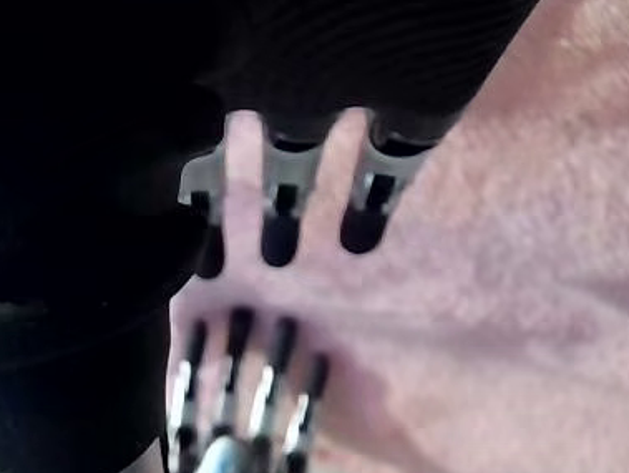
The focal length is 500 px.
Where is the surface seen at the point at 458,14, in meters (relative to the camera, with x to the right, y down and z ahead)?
(0.018, -0.028, 0.074)

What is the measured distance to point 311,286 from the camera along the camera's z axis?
28.5cm

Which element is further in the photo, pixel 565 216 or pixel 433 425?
pixel 433 425

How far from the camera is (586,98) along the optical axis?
8.31 inches

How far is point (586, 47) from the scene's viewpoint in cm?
19.9

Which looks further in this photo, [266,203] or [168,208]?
[266,203]

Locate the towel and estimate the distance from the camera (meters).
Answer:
(588, 314), 0.266 meters

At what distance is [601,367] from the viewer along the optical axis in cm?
28.5

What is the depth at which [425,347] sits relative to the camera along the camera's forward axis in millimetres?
296

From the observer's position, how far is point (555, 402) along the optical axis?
0.306 meters

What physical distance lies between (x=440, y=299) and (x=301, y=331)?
0.265 ft

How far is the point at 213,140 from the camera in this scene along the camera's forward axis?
0.064m

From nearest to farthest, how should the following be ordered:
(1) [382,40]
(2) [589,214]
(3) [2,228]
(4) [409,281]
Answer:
(3) [2,228]
(1) [382,40]
(2) [589,214]
(4) [409,281]

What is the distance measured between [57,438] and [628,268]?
252 mm

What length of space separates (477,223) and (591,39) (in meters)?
0.080

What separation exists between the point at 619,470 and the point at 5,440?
1.219ft

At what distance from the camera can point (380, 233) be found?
180 mm

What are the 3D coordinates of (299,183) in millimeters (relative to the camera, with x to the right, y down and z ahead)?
(-5, -15, 148)
